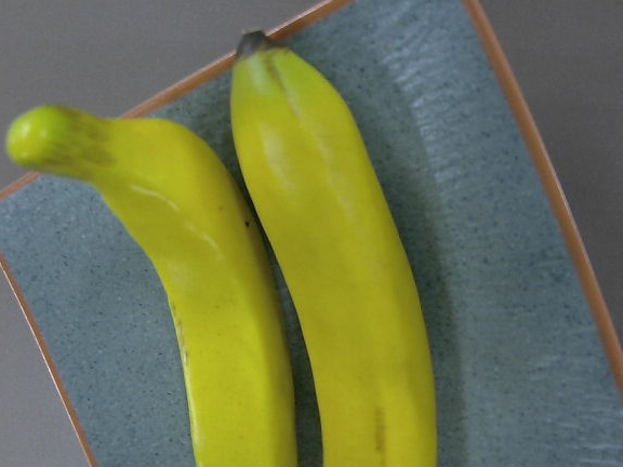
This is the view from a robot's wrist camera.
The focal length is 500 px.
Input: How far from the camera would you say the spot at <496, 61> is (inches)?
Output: 5.4 inches
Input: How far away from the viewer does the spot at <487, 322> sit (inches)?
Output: 6.5 inches
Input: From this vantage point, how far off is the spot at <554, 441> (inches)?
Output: 6.3 inches
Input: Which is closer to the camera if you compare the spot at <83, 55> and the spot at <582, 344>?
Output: The spot at <582, 344>
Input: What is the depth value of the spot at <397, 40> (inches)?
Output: 5.8 inches
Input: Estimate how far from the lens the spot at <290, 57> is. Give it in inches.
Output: 5.7 inches
